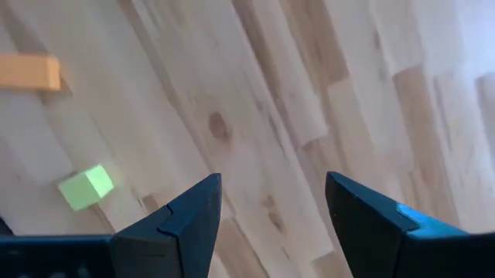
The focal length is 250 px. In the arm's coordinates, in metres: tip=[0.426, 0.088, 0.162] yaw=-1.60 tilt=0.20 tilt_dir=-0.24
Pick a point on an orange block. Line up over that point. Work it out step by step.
Orange block: at (29, 72)
Going straight down, the gripper lands at: (254, 130)
Offset right in the picture ~ -0.210 m
Offset up in the picture ~ 0.058 m
Picture right, in the arm's axes = (cos(yaw), sin(yaw)) = (cos(-1.60), sin(-1.60)) = (-0.029, -1.000)
Picture up, in the arm's axes = (-sin(yaw), cos(yaw)) = (1.000, -0.029)
Move = offset right * picture right + offset up * picture up = -0.210 * (-0.029, -1.000) + 0.058 * (1.000, -0.029) = (0.064, 0.208) m
Target = tip + move = (0.426, 0.088) + (0.064, 0.208) = (0.490, 0.296) m
Distance to move = sqrt(0.064**2 + 0.208**2) = 0.218 m
Lined up to begin with (within 0.02 m)? 0.218 >= 0.02, so no
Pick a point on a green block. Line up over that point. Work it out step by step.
Green block: at (85, 188)
Going straight down, the gripper lands at: (254, 130)
Offset right in the picture ~ -0.165 m
Offset up in the picture ~ -0.052 m
Picture right, in the arm's axes = (cos(yaw), sin(yaw)) = (cos(-1.60), sin(-1.60)) = (-0.029, -1.000)
Picture up, in the arm's axes = (-sin(yaw), cos(yaw)) = (1.000, -0.029)
Move = offset right * picture right + offset up * picture up = -0.165 * (-0.029, -1.000) + (-0.052) * (1.000, -0.029) = (-0.047, 0.167) m
Target = tip + move = (0.426, 0.088) + (-0.047, 0.167) = (0.379, 0.255) m
Distance to move = sqrt((-0.047)**2 + 0.167**2) = 0.173 m
Lined up to begin with (within 0.02 m)? 0.173 >= 0.02, so no
